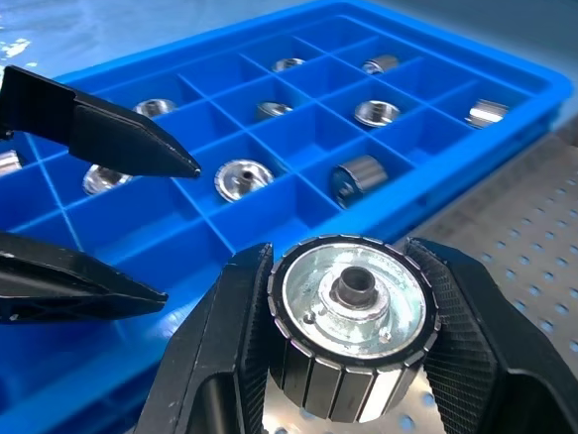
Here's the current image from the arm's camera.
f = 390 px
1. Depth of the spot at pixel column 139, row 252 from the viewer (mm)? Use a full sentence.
The picture puts the spot at pixel column 139, row 252 at a depth of 191 mm.
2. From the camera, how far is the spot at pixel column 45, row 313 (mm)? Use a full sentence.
From the viewpoint of this photo, the spot at pixel column 45, row 313 is 106 mm away.
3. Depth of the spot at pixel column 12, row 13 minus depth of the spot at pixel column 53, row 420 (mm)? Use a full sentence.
Depth-wise, the spot at pixel column 12, row 13 exceeds the spot at pixel column 53, row 420 by 448 mm.
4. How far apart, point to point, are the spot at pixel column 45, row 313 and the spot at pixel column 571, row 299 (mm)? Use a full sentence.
Going straight from the spot at pixel column 45, row 313 to the spot at pixel column 571, row 299 covers 235 mm.
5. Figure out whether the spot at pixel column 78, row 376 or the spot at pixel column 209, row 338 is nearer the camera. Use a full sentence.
Depth-wise, of the spot at pixel column 209, row 338 and the spot at pixel column 78, row 376, the nearer is the spot at pixel column 209, row 338.
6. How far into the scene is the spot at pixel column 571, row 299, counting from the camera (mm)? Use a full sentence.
The estimated depth of the spot at pixel column 571, row 299 from the camera is 203 mm.
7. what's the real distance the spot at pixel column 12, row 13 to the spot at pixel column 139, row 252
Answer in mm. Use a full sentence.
The estimated distance from the spot at pixel column 139, row 252 to the spot at pixel column 12, row 13 is 596 mm.
